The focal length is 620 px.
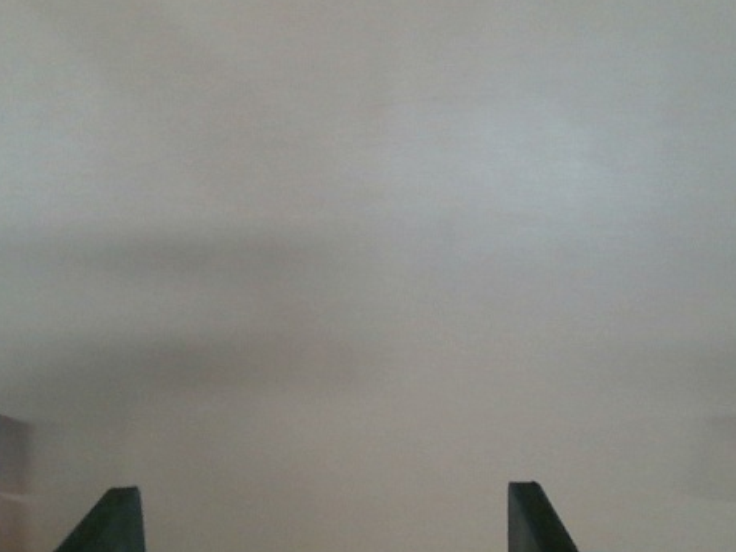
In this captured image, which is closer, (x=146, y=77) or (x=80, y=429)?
(x=146, y=77)

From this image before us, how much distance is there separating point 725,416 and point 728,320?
0.079 metres

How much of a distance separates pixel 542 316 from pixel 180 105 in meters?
0.320

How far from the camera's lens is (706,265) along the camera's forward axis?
483mm

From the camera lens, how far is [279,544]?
506 mm

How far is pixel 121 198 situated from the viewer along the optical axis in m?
0.467

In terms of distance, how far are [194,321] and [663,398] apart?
14.83 inches

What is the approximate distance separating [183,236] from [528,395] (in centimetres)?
29.6

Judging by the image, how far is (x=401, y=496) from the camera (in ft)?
1.650

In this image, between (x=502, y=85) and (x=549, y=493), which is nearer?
(x=502, y=85)

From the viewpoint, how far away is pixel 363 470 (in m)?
0.499

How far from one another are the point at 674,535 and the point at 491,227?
30.0 centimetres

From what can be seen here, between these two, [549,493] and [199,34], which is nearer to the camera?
[199,34]

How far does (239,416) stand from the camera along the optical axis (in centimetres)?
49.1

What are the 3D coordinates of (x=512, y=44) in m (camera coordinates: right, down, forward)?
(0.108, -0.173, 0.458)

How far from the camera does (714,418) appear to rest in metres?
0.500

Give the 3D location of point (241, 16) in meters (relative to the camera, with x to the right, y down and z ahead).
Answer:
(-0.093, -0.190, 0.451)

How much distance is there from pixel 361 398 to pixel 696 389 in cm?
26.9

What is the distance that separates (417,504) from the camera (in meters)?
0.504

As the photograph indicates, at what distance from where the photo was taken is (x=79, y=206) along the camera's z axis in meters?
0.467

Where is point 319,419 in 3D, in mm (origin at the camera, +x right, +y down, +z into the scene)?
(-38, 113, 493)
